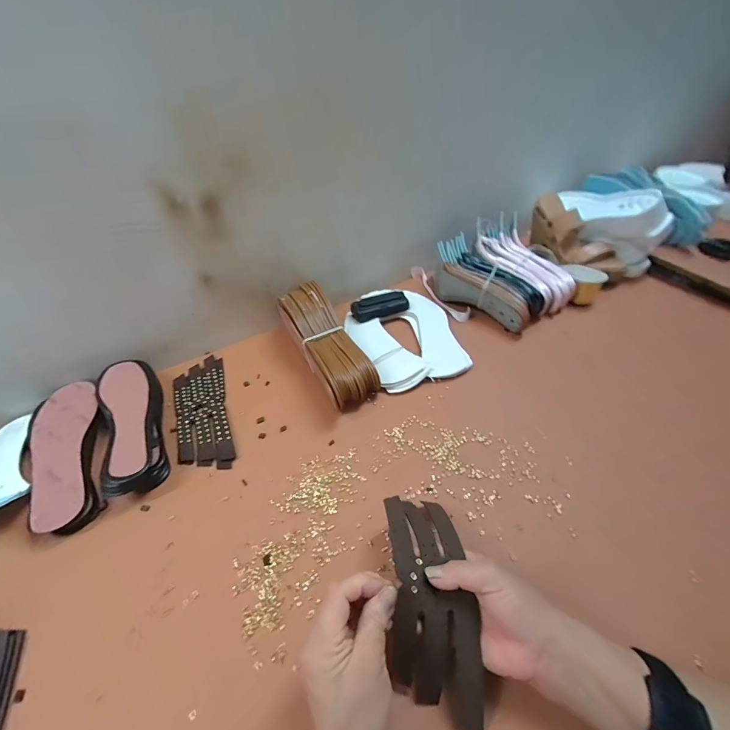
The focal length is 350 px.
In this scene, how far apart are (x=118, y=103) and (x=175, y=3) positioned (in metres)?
0.16

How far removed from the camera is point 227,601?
0.35 m

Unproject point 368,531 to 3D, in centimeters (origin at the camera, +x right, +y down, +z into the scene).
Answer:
(0.3, 18.8, 39.6)

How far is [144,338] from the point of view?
1.883 feet

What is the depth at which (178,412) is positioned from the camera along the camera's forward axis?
0.52 m

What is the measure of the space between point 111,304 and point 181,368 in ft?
0.46

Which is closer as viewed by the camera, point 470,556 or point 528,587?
point 528,587

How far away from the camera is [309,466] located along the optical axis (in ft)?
1.51

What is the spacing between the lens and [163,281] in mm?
581

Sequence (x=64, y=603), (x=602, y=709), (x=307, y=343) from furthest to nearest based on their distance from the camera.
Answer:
(x=307, y=343)
(x=64, y=603)
(x=602, y=709)

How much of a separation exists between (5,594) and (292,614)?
0.31 meters

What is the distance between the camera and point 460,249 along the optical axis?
68.9 centimetres

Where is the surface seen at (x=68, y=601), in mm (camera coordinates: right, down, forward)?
(-305, 243, 358)

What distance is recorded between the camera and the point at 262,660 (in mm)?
319

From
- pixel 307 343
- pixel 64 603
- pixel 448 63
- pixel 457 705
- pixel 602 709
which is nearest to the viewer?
pixel 602 709

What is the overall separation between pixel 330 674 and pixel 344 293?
1.981 ft

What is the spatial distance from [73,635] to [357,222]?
68.9 centimetres

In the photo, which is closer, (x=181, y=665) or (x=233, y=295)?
(x=181, y=665)

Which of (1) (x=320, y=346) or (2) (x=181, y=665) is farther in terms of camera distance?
(1) (x=320, y=346)

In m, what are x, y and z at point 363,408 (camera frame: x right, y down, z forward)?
(-0.003, 0.065, 0.525)

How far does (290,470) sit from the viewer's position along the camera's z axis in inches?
17.98

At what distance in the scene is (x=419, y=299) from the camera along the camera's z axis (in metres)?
0.67

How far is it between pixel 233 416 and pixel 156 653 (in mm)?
270
